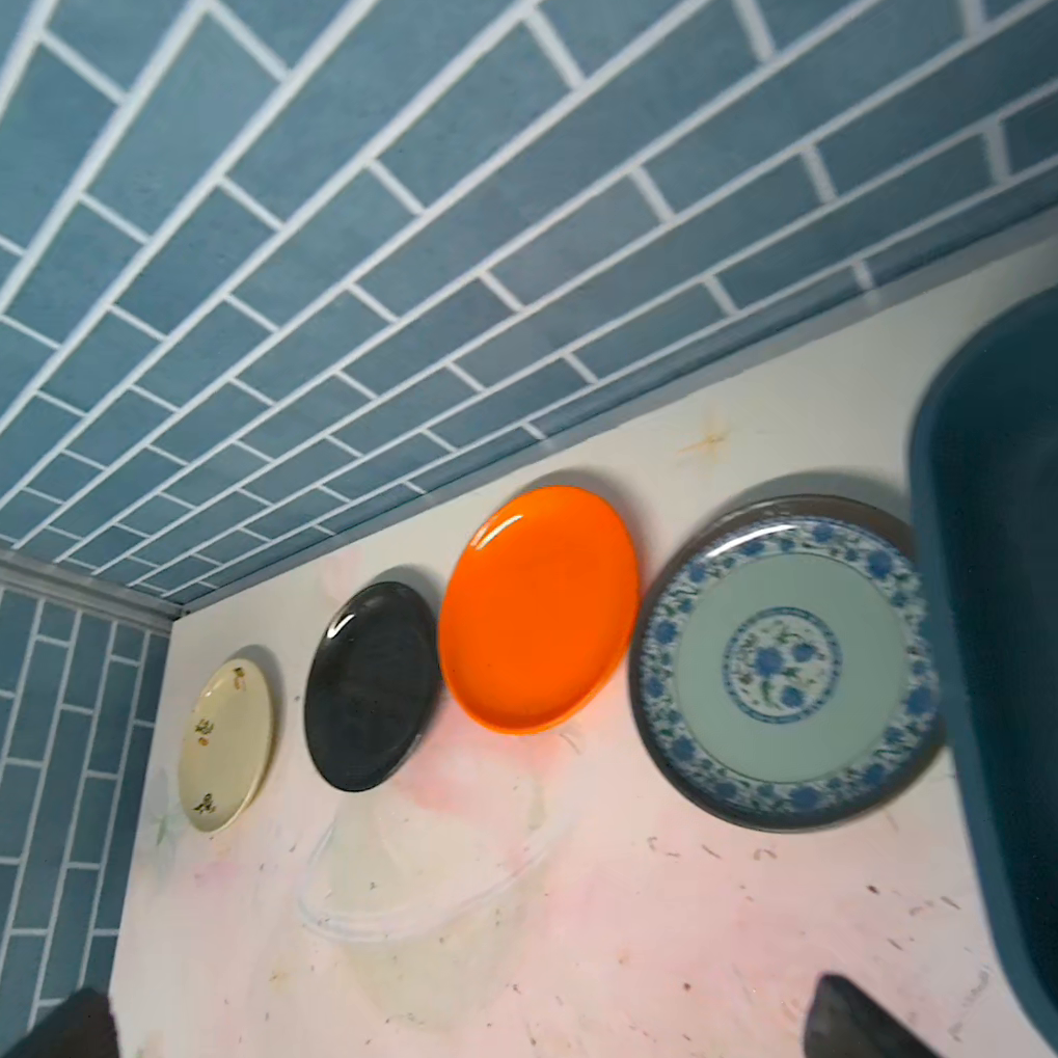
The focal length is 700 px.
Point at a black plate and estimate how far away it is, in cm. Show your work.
Position in the image: (373, 677)
Opposite edges: (331, 784), (411, 589)
Apparent span = sqrt((411 - 331)^2 + (784 - 589)^2) = 211 px
Actual span: about 15.0 cm
Depth = focal length * actual span / apparent span = 700 * 15.0 / 211 = 49.8 cm
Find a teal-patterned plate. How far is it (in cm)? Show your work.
Position in the image: (781, 651)
Opposite edges: (757, 504), (804, 828)
Apparent span = sqrt((804 - 757)^2 + (828 - 504)^2) = 327 px
Actual span: about 14.9 cm
Depth = focal length * actual span / apparent span = 700 * 14.9 / 327 = 31.9 cm
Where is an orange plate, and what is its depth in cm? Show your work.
Position in the image: (539, 607)
Opposite edges: (511, 733), (566, 487)
Apparent span = sqrt((566 - 511)^2 + (733 - 487)^2) = 252 px
Actual span: about 15.0 cm
Depth = focal length * actual span / apparent span = 700 * 15.0 / 252 = 41.7 cm
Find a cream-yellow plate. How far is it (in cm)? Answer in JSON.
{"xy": [227, 733], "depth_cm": 68.0}
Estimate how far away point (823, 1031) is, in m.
0.088
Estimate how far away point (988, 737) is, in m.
0.233
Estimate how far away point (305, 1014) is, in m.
0.505
